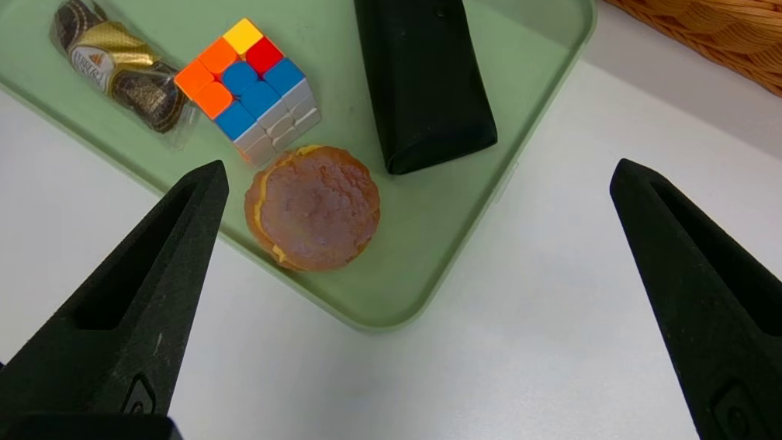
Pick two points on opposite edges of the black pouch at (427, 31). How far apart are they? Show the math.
Real size ≈ 6.6 cm
Edges: (362, 47), (466, 22)
Size in pixels = sqrt((466 - 362)^2 + (47 - 22)^2) = 107 px
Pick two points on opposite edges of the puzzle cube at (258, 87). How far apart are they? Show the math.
Real size ≈ 5.4 cm
Edges: (218, 125), (289, 59)
Size in pixels = sqrt((289 - 218)^2 + (125 - 59)^2) = 97 px
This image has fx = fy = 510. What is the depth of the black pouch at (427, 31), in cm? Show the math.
Distance = focal length * real size / size in pixels = 510 * 6.6 / 107 = 31.5 cm
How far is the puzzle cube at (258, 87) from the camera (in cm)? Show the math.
Distance = focal length * real size / size in pixels = 510 * 5.4 / 97 = 28.4 cm
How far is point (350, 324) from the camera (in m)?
0.303
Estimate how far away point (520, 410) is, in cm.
28.8
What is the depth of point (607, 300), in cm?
29.9
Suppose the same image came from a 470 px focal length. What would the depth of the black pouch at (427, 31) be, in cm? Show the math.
Distance = focal length * real size / size in pixels = 470 * 6.6 / 107 = 29.0 cm
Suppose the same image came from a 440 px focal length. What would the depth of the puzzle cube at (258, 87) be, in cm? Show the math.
Distance = focal length * real size / size in pixels = 440 * 5.4 / 97 = 24.5 cm
